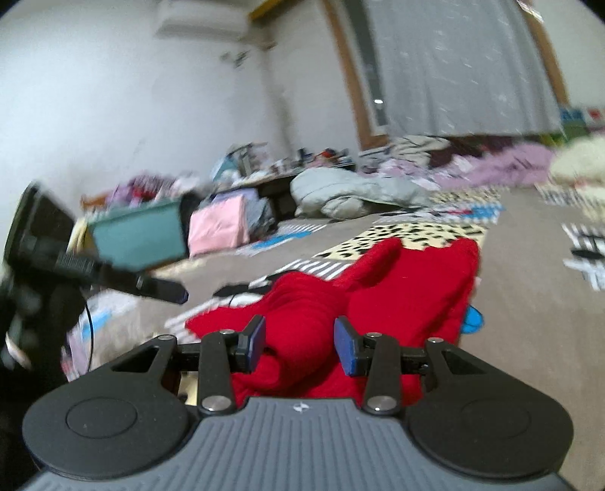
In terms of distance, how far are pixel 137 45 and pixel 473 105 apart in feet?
7.490

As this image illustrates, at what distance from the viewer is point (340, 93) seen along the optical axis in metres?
1.870

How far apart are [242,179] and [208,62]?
3.931 ft

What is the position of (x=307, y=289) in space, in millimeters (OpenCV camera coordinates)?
(5, 27, 218)

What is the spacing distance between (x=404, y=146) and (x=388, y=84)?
1.677ft

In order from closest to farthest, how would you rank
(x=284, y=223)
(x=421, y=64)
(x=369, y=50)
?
(x=284, y=223), (x=421, y=64), (x=369, y=50)

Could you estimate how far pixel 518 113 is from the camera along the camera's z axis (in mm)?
1037

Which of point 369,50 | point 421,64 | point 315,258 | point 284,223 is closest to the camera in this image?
point 315,258

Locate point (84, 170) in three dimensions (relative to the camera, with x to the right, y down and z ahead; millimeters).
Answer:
(-1314, -513, 1288)

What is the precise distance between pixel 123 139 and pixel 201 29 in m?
1.131

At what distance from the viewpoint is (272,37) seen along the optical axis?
6.690ft

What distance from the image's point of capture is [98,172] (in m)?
1.351

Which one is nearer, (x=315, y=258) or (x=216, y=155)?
(x=315, y=258)

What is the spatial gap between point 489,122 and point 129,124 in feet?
7.224

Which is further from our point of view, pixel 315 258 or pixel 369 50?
pixel 369 50

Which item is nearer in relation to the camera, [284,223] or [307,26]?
[284,223]

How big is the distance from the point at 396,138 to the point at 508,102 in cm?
75.1

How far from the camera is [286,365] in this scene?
16.8cm

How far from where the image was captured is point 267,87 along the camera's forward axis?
2.186 meters

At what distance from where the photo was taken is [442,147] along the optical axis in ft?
4.423

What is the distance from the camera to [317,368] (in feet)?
0.568

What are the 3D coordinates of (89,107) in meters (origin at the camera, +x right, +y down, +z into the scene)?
(-1.351, -0.948, 1.232)

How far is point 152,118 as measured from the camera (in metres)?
1.555
